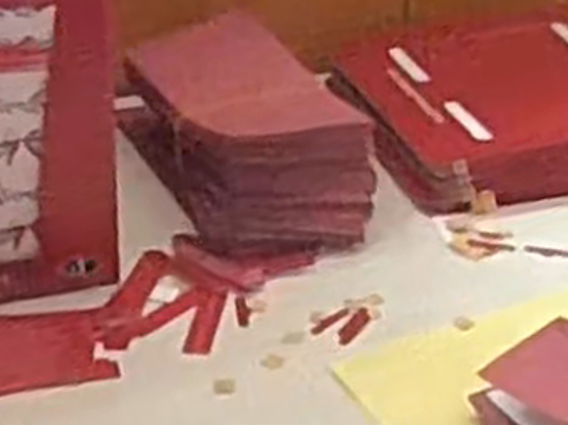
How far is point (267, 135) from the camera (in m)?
0.75
